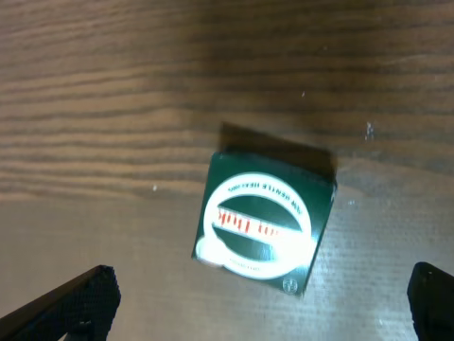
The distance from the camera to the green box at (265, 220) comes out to 154 millimeters.
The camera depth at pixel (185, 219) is 198 millimeters.
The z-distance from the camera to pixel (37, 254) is 242 millimeters.
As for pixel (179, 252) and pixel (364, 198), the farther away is pixel (179, 252).
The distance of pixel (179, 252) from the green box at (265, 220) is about 77 millimeters.
